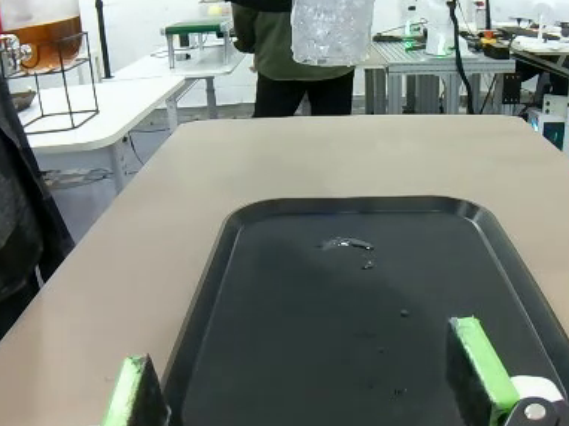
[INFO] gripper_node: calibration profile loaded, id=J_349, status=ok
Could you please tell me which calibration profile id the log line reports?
The calibration profile id is J_349.
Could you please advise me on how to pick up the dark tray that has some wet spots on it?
Grip it firmly by its raised rim on opposite sides and keep it level so that the liquid doesn't run off.
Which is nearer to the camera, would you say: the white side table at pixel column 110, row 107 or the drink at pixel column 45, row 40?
drink
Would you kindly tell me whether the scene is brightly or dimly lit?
The scene is brightly lit, with the white background areas looking especially bright.
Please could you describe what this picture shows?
A black tray with a few wet spots lies on a beige tabletop between green-marked gripper fingers, with a person in a dark green top and black trousers standing beyond it in a white room with other worktables.
